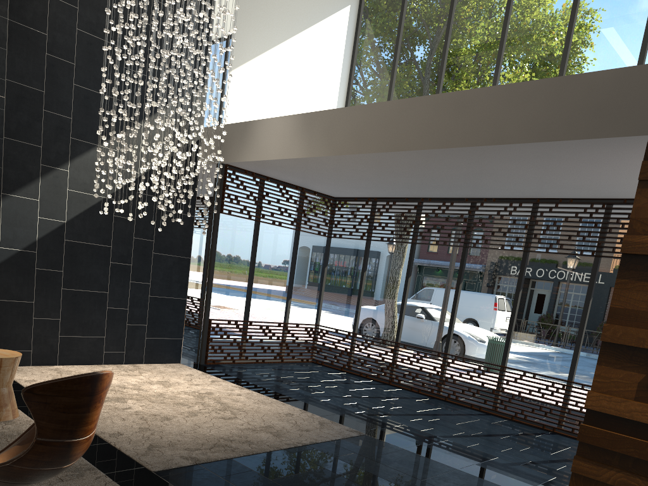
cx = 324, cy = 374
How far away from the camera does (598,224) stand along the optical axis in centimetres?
635

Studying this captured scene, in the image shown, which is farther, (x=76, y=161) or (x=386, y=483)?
(x=76, y=161)

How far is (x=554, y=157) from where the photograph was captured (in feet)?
15.9

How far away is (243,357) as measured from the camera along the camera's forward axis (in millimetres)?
8427

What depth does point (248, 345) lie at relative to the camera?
8386 millimetres

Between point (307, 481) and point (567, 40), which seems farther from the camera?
point (567, 40)

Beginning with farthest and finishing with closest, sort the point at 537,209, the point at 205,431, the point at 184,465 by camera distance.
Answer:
the point at 537,209, the point at 205,431, the point at 184,465

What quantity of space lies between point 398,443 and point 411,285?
3525 mm

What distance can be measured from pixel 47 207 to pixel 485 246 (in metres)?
5.37

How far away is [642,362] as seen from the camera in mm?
1417

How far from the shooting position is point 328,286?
30.5 feet

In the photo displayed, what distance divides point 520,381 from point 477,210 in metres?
2.35

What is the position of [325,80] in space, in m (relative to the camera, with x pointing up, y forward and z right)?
(4.56, 8.48, 0.02)

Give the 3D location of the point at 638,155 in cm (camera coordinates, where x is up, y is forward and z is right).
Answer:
(179, 446, 257)

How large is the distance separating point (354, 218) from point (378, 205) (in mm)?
460

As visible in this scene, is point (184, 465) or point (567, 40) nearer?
point (184, 465)

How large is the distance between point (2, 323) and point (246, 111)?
4270 mm

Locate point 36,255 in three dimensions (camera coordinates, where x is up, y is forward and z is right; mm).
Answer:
(1320, 6067, -3198)

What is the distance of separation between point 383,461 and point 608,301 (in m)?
3.59

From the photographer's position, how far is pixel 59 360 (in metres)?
6.50

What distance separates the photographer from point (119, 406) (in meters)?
5.16

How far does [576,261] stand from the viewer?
6.53 meters

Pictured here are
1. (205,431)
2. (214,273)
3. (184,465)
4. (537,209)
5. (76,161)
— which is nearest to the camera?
(184,465)
